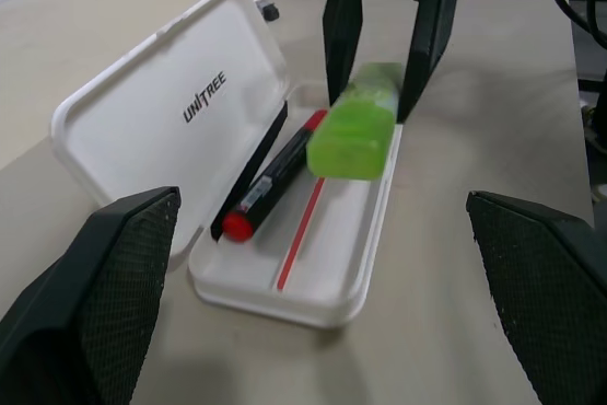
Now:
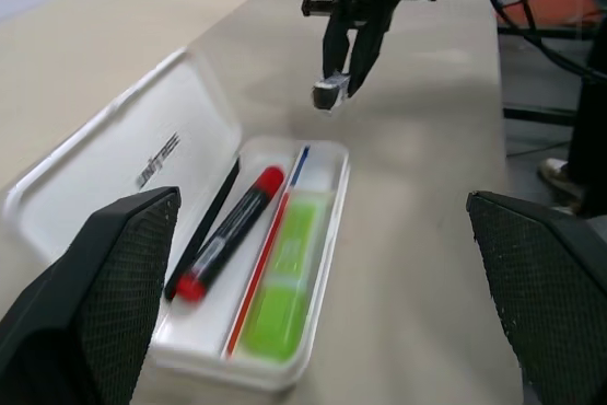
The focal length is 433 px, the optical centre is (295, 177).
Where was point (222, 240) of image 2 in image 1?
[270, 179]
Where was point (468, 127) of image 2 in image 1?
[534, 73]
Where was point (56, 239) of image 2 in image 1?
[103, 163]
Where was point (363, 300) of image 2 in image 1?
[421, 244]
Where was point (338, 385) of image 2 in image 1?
[395, 327]
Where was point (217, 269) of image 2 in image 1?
[265, 208]
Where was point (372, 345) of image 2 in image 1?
[432, 288]
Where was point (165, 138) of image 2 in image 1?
[211, 75]
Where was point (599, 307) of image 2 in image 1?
on the gripper
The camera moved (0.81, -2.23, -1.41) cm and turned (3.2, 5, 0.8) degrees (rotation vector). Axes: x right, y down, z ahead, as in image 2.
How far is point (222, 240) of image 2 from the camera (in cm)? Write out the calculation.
Match in image 1: (270, 179)
Lens distortion: small
Corrected for the turn = (270, 179) rotated by (-3.2, -5, -0.8) degrees = (232, 204)
Shift in y = 204 − 240 = -36 px
Pixels from centre = 204 − 177 = 27 px
Depth = (focal length × move down − pixels from centre × move ahead) ÷ shift = (433 × (-2.23) − 27 × (-1.41)) ÷ (-36) = (-965.59 − (-38.07)) ÷ (-36) = -927.52 ÷ (-36) = 25.8 cm
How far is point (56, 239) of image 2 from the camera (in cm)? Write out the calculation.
Match in image 1: (103, 163)
Lens distortion: small
Corrected for the turn = (103, 163) rotated by (-3.2, -5, -0.8) degrees = (56, 190)
Shift in y = 190 − 239 = -49 px
Pixels from centre = 190 − 177 = 13 px
Depth = (focal length × move down − pixels from centre × move ahead) ÷ shift = (433 × (-2.23) − 13 × (-1.41)) ÷ (-49) = (-965.59 − (-18.33)) ÷ (-49) = -947.26 ÷ (-49) = 19.3 cm
